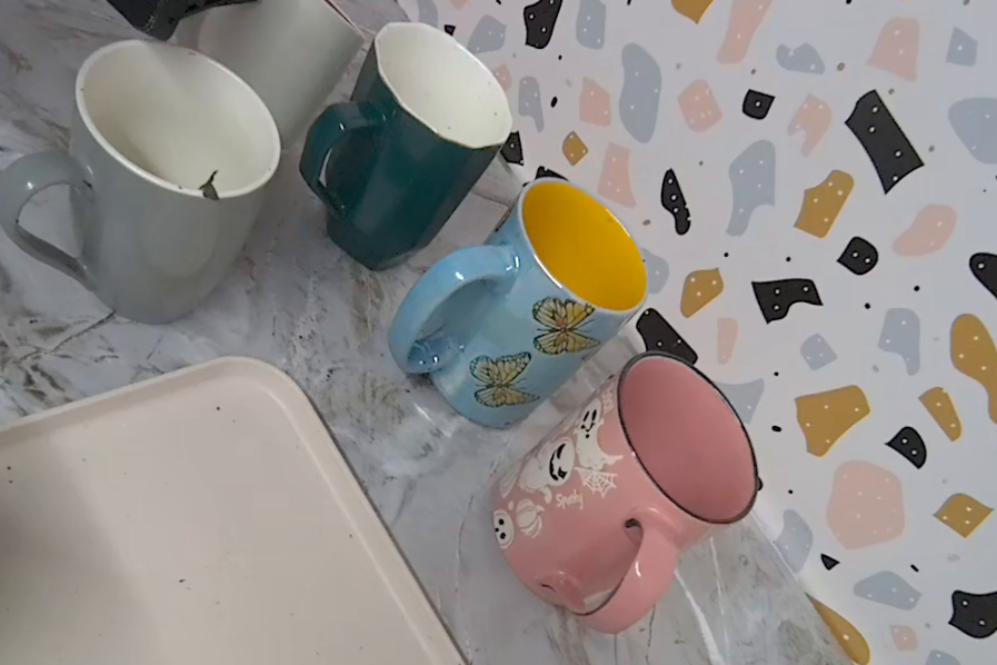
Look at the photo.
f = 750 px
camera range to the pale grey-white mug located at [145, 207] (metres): 0.30
